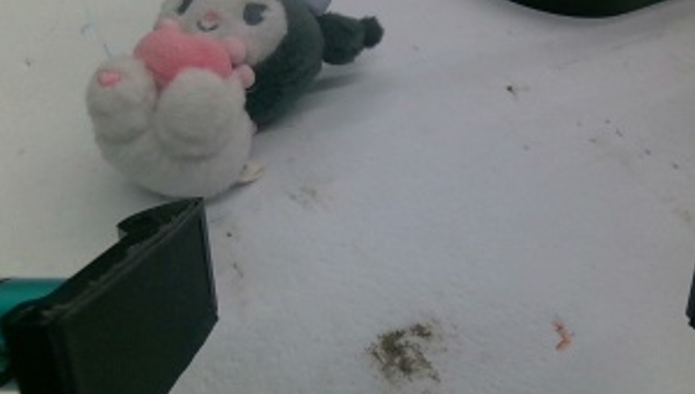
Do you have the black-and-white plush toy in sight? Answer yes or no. yes
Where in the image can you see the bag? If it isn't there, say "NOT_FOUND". NOT_FOUND
